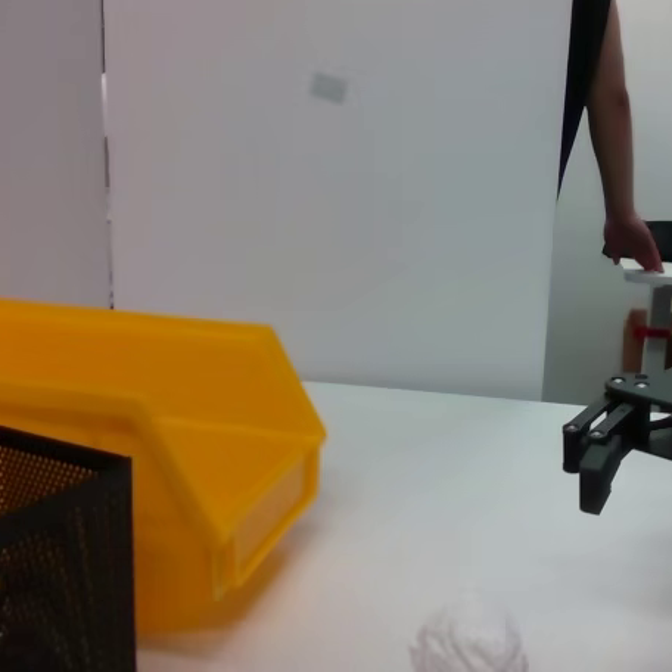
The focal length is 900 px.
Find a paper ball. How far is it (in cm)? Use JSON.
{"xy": [464, 647], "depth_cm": 41.9}
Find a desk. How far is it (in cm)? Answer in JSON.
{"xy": [671, 276], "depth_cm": 198.4}
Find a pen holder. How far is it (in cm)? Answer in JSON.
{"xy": [37, 556], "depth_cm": 30.0}
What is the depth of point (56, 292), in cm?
74.4
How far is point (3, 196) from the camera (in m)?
0.660
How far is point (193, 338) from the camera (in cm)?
51.0
